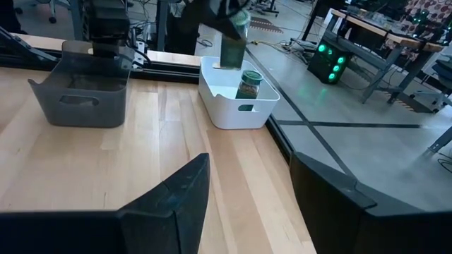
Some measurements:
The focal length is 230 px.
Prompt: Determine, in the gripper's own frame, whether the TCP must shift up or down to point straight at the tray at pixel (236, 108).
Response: down

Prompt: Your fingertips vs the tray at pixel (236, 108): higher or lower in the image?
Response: lower

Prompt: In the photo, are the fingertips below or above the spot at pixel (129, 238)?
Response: above

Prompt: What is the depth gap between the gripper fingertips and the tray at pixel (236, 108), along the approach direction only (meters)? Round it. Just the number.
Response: 0.34

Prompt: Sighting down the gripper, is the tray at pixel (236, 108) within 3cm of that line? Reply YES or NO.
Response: NO

